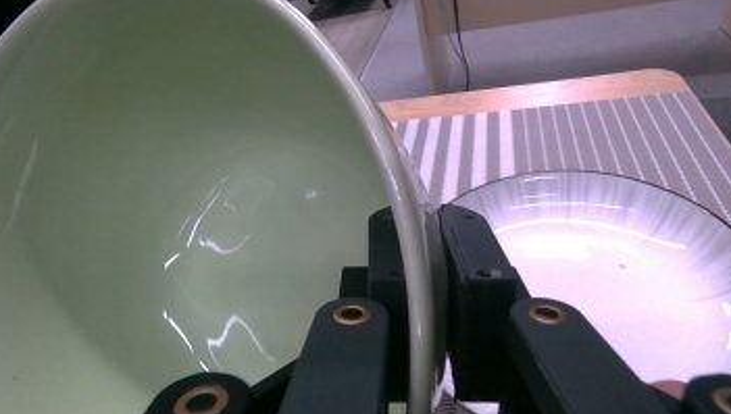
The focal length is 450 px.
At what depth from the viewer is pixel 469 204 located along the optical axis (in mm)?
299

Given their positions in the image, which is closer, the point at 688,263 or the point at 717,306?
the point at 717,306

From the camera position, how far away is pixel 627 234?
0.878ft

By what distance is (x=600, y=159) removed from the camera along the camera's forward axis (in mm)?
344

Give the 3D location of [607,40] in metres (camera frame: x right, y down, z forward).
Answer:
(1.032, -0.711, 1.888)

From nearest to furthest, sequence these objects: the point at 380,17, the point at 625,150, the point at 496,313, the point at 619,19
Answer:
the point at 496,313
the point at 625,150
the point at 619,19
the point at 380,17

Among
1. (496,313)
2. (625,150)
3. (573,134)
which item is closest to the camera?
(496,313)

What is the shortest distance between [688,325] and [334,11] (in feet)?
11.10

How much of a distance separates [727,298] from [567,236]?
0.295 feet

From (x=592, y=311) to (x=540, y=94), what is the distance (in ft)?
0.87

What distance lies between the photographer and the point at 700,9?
1908mm

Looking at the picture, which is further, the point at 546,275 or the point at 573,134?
the point at 573,134

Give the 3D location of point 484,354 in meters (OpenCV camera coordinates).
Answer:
(0.019, 0.024, 0.072)

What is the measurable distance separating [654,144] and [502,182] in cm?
14.3

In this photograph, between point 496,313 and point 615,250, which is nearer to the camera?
point 496,313

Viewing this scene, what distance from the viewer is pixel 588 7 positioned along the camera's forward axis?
4.508ft

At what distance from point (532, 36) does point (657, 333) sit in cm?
216.9

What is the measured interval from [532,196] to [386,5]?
10.106 ft

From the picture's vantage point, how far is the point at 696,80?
1.57m

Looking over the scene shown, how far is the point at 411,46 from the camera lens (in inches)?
92.65

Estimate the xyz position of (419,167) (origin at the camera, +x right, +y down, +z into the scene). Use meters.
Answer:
(0.048, -0.035, 0.397)

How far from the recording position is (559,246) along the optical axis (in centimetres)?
28.1

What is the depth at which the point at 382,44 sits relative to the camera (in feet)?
8.20
